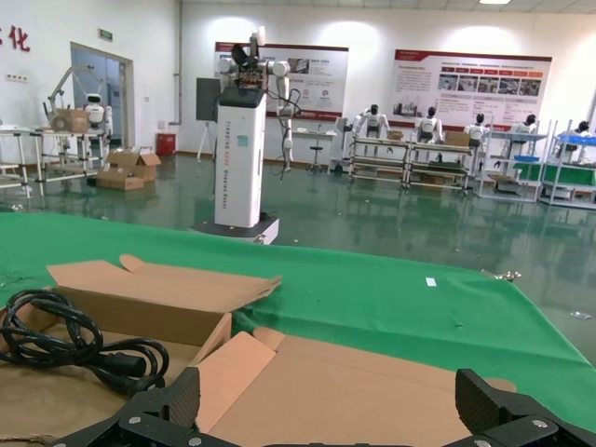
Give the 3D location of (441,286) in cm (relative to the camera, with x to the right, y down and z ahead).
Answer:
(26.6, 11.4, 68.3)

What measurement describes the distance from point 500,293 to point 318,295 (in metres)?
0.339

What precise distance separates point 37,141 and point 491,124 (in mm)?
6635

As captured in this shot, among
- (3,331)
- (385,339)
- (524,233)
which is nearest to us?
(3,331)

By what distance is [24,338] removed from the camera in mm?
392

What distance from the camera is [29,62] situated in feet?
15.288

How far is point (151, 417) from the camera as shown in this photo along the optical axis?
112 mm

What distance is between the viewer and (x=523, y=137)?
5565 millimetres

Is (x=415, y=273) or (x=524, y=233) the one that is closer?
(x=415, y=273)

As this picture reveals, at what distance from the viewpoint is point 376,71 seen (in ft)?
20.529

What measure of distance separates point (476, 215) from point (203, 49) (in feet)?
17.952

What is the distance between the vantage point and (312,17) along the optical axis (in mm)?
6210

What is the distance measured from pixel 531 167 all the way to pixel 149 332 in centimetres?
621.0

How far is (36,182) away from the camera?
457.1 centimetres

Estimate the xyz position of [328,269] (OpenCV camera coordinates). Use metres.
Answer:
(0.056, 0.087, 0.728)

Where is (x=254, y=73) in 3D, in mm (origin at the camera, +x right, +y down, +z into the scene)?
(-315, -1061, 2526)

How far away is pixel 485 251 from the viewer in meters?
3.362

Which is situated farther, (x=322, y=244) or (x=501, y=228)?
(x=501, y=228)

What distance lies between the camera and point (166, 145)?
686.6 cm

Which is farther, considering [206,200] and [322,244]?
[206,200]

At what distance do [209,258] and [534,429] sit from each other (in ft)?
2.292

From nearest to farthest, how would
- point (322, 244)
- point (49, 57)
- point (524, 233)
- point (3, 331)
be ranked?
point (3, 331) < point (322, 244) < point (524, 233) < point (49, 57)

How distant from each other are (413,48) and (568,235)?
385.1 cm
